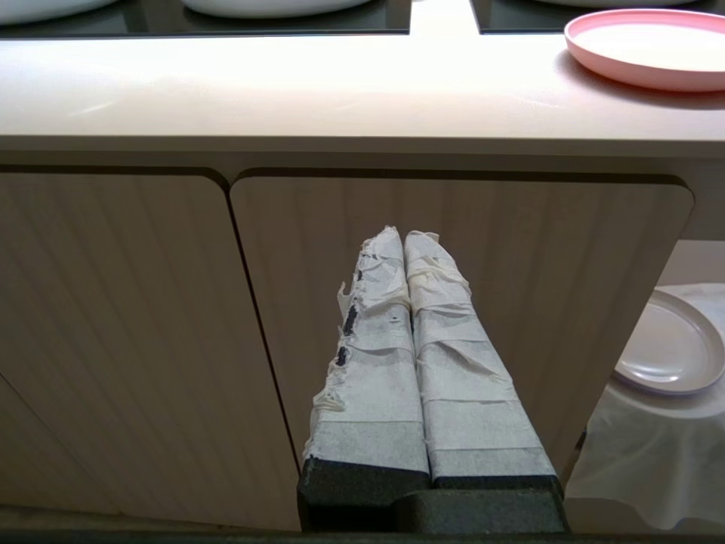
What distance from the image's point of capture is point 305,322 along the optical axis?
1.816 ft

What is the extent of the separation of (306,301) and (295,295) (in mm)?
14

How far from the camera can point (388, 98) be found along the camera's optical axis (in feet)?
1.486

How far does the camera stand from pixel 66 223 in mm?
490

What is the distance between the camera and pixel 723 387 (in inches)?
27.18

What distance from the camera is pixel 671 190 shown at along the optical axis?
399mm

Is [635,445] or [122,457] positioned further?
[122,457]

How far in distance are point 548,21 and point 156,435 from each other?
0.820 m

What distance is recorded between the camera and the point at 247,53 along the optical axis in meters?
0.556

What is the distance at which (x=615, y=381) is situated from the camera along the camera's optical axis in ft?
2.288

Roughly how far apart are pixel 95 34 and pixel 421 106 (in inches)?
18.64

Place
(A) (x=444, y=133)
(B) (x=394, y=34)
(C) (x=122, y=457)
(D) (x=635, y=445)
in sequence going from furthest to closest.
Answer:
(C) (x=122, y=457) → (D) (x=635, y=445) → (B) (x=394, y=34) → (A) (x=444, y=133)

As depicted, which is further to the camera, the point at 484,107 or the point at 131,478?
the point at 131,478

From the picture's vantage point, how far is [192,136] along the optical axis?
413 millimetres

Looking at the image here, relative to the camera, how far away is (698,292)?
864 mm

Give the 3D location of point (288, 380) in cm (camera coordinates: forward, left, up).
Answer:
(63.3, 9.6, -14.0)

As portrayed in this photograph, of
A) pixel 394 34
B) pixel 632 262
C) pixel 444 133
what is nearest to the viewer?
pixel 444 133

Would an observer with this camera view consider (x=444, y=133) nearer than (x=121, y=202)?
Yes

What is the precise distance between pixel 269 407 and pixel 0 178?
0.415m

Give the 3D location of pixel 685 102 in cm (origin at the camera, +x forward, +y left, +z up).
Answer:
(43.1, -28.5, 14.9)

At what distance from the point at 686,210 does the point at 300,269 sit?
351 millimetres

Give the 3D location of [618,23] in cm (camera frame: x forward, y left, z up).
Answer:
(54.9, -28.7, 27.8)

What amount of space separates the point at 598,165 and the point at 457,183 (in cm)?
11.5
